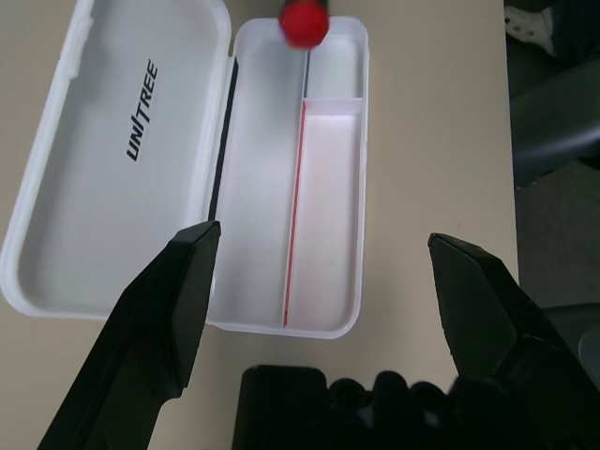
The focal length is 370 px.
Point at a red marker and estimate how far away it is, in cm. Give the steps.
Location: (303, 18)
Opposite edges: (280, 24), (328, 24)
Size in pixels = 328 − 280 = 48 px
Actual size ≈ 2.3 cm
Distance from the camera = focal length × actual size / size in pixels = 370 × 2.3 / 48 = 17.7 cm
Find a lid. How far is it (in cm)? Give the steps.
Location: (119, 164)
Opposite edges: (38, 132), (211, 182)
Size in pixels = √((211 − 38)² + (182 − 132)²) = 180 px
Actual size ≈ 8.9 cm
Distance from the camera = focal length × actual size / size in pixels = 370 × 8.9 / 180 = 18.3 cm
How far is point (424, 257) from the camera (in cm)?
19.5
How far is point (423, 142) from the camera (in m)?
0.216
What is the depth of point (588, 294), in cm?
80.4
